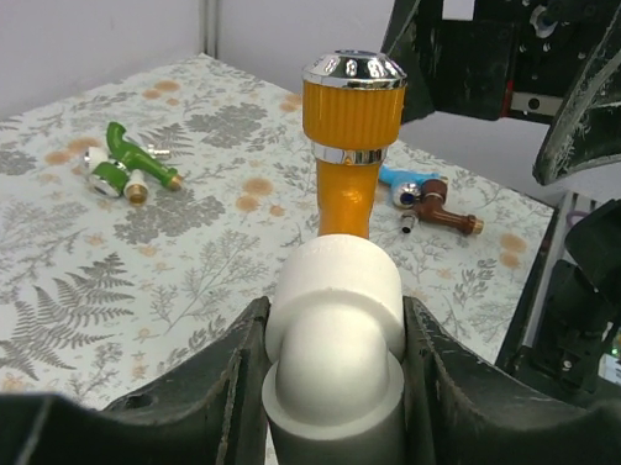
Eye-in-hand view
What's the depth of the point at [605, 156] in this frame (inches)?
Answer: 7.5 inches.
Please estimate how far the point at [375, 222] lies from the point at [316, 15]. [inches]
Answer: 16.6 inches.
Order the point at [375, 222] and the point at [447, 306] by distance to the camera: which is closest?
Answer: The point at [447, 306].
Which is the more distant of the point at [85, 300] and the point at [316, 15]?
Answer: The point at [316, 15].
how far the point at [85, 300] from the point at [554, 210]
[inches]
Answer: 26.3 inches.
